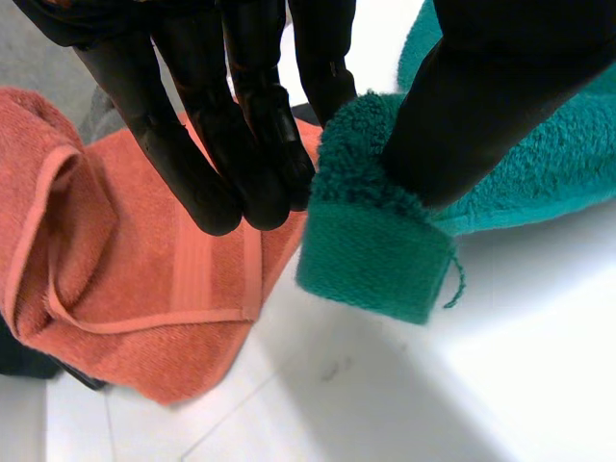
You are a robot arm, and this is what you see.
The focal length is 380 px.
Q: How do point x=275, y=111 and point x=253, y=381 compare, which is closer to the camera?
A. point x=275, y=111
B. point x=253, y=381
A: A.
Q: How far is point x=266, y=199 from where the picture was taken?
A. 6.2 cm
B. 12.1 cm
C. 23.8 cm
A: B.
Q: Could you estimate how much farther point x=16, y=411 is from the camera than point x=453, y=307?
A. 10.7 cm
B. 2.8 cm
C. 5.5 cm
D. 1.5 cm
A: A.
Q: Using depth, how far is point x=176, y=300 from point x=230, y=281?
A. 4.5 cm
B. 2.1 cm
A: A.
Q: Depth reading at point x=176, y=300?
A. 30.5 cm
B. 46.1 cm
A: A.
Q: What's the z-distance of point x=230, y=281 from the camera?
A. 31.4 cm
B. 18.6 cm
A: A.
